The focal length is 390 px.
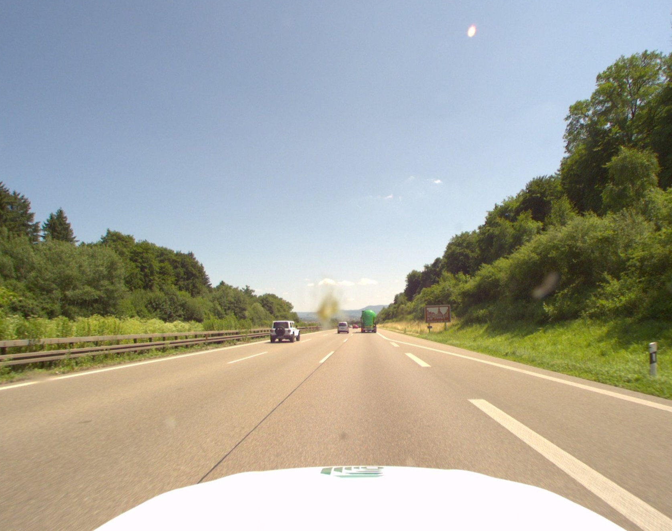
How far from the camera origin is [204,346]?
78.7ft

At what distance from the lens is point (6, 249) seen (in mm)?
51670

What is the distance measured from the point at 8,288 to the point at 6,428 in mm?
52545

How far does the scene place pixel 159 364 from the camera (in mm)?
15437

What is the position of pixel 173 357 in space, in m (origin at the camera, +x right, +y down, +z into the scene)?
(-8.05, 4.54, 19.01)

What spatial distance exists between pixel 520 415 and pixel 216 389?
6.75 meters

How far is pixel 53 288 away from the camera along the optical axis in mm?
48768

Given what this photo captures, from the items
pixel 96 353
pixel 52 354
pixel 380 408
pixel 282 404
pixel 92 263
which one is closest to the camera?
pixel 380 408

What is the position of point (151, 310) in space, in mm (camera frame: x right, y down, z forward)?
(-36242, 9106, 76854)

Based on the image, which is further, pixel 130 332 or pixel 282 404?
pixel 130 332

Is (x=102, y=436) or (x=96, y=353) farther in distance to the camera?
(x=96, y=353)

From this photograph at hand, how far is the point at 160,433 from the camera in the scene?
5389mm

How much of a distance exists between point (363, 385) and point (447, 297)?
50075mm

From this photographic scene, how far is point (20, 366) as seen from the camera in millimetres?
12453

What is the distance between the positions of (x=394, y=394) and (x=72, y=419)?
5.83 metres

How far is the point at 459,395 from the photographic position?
7602mm

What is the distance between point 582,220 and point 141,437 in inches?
1044

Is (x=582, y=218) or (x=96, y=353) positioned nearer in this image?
(x=96, y=353)

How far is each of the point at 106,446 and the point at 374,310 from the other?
59.0m

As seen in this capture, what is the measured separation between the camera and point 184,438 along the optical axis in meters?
5.08

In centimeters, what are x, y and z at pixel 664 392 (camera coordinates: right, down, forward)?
(652, 248, 725)

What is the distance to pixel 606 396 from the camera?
7159 mm

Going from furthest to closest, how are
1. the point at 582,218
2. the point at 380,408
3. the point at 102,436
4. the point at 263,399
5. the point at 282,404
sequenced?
1. the point at 582,218
2. the point at 263,399
3. the point at 282,404
4. the point at 380,408
5. the point at 102,436
